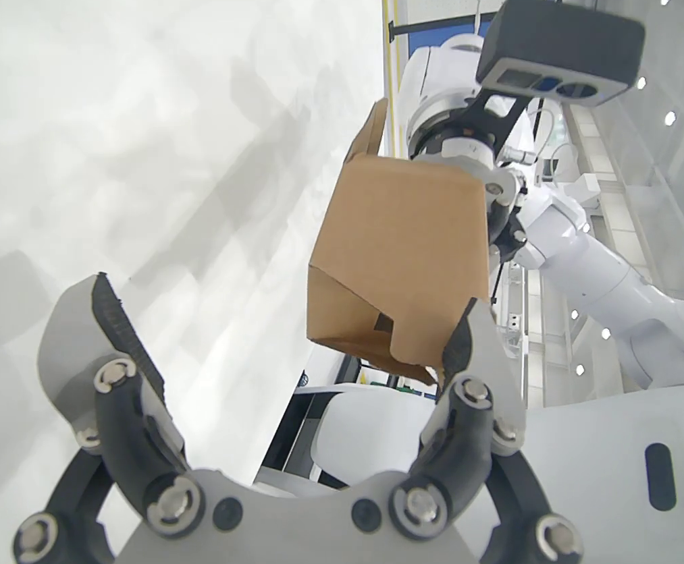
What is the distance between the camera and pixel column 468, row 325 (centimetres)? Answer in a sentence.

In camera coordinates, pixel column 468, row 325 has a depth of 11.3 centimetres.

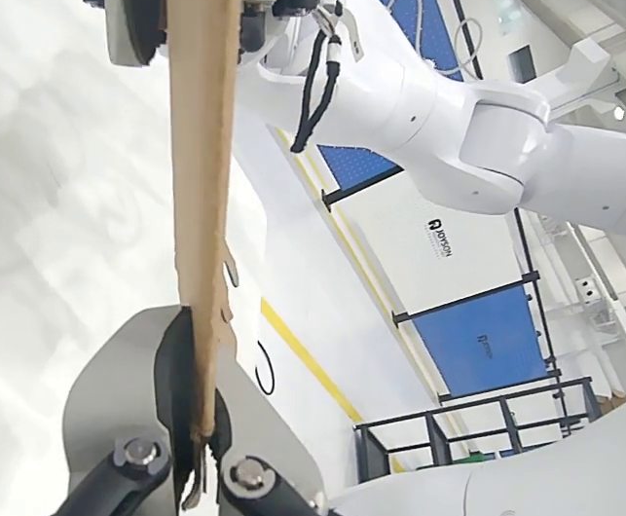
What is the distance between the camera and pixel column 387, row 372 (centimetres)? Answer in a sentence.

In camera coordinates, pixel column 387, row 372 has a depth of 343.2 centimetres.

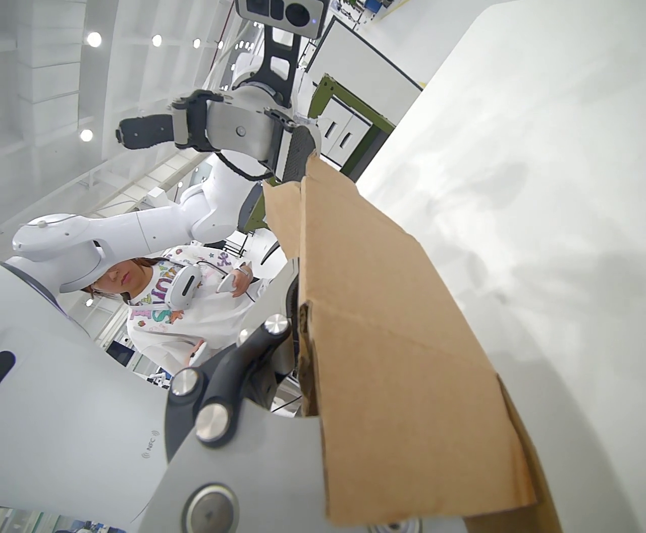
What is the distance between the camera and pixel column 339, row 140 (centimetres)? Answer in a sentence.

In camera coordinates, pixel column 339, row 140 has a depth of 145.7 centimetres.

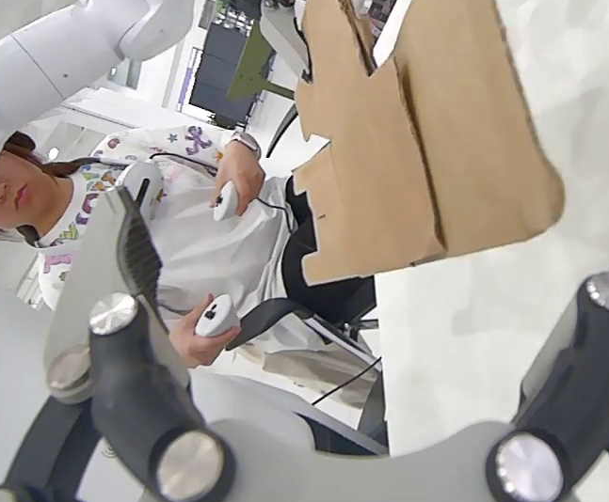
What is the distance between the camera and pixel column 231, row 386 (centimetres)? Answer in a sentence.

In camera coordinates, pixel column 231, row 386 has a depth of 54.6 centimetres.

